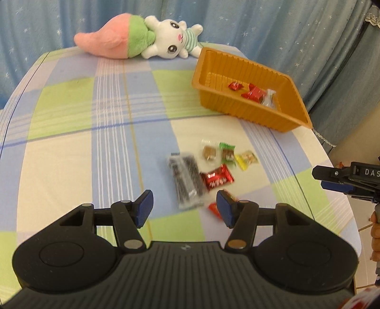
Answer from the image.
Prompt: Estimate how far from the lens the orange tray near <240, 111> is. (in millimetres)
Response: 349 millimetres

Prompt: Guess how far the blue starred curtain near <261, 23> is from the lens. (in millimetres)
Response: 660 millimetres

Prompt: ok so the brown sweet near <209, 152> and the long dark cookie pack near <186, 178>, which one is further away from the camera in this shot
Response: The brown sweet

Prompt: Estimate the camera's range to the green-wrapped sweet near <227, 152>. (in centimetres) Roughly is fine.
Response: 30 centimetres

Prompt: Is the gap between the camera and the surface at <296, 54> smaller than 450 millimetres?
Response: No

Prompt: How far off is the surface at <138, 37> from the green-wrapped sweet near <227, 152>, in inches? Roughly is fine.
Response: 14 inches

